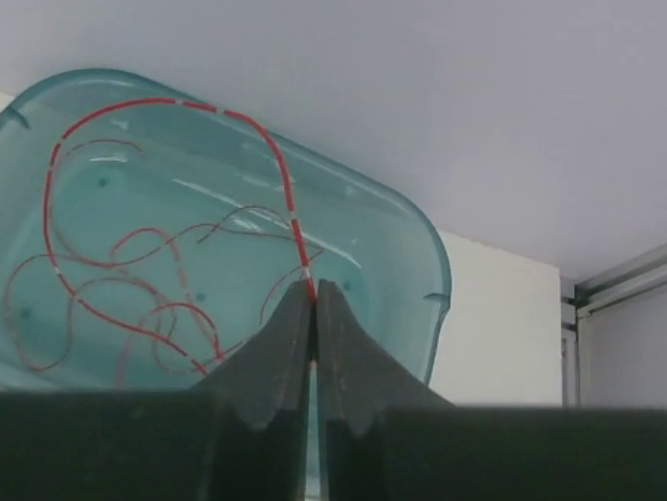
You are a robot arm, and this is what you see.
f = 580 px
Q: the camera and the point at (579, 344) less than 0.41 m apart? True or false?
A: false
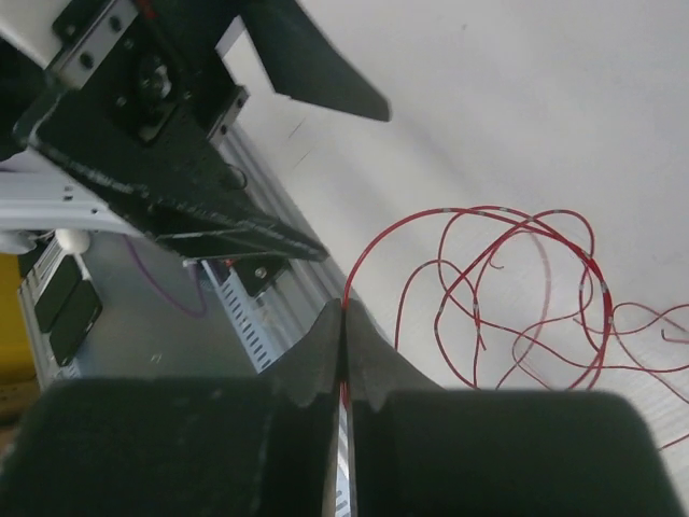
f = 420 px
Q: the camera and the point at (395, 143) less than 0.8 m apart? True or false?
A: true
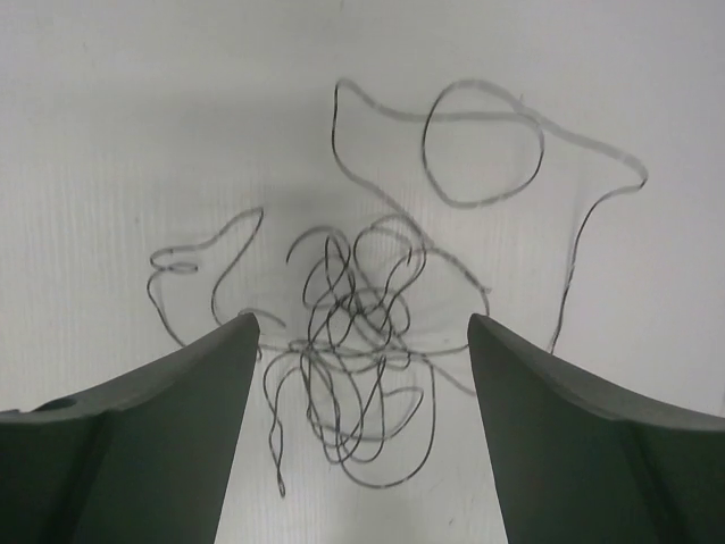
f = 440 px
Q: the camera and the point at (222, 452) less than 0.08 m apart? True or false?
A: false
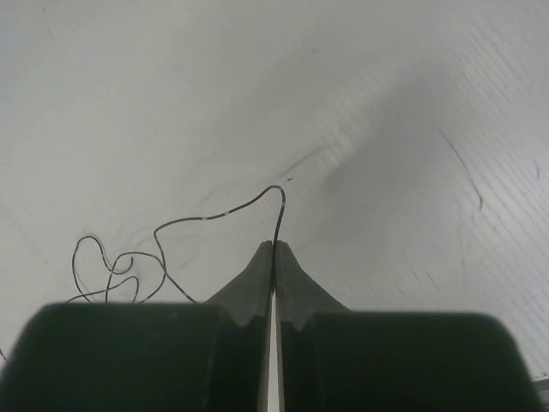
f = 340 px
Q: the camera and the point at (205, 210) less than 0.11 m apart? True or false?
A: false
